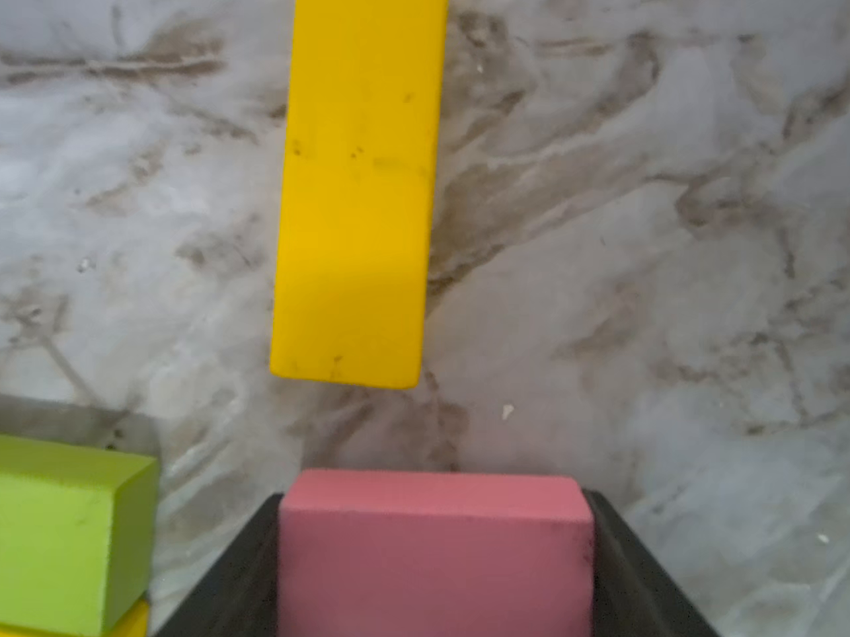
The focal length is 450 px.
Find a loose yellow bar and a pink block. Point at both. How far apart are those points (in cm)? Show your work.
Loose yellow bar: pixel (362, 136), depth ≈ 8.8 cm
Pink block: pixel (427, 528), depth ≈ 8.0 cm
Gap in the image plane ≈ 6.9 cm
Depth gap = 8.8 - 8.0 = 0.8 cm
Distance = √(gap in the image plane² + depth gap²) = √(6.9² + 0.8²) = 6.9 cm
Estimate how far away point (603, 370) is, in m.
0.101
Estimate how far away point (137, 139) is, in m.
0.103
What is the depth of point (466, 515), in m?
0.080
